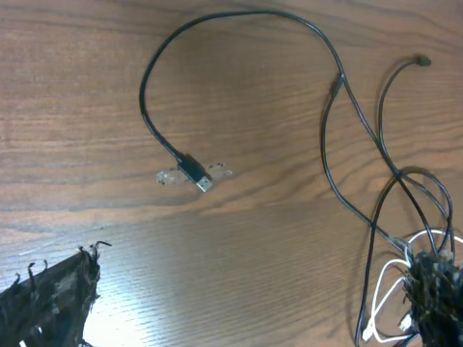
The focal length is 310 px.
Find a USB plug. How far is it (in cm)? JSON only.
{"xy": [189, 165], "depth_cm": 33.2}
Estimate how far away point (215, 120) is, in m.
0.347
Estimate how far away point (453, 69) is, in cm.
47.3
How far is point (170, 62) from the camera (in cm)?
33.0
